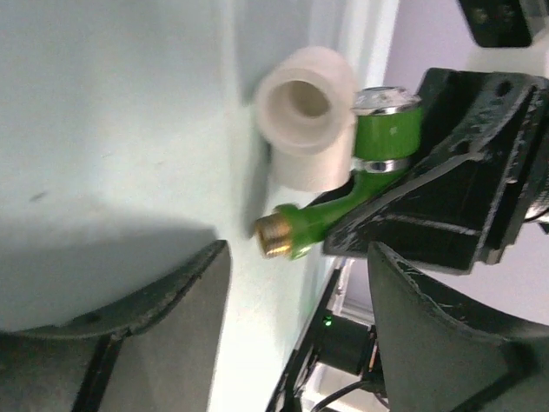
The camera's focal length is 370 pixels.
If someone viewed this photo upside down, would the green faucet located at 292,229 look lower than the white fitting located at 305,96 to them?
[a] yes
[b] no
b
Compared with the white fitting located at 305,96, does the green faucet located at 292,229 have more room between it and the photo's top edge?
[a] no
[b] yes
b
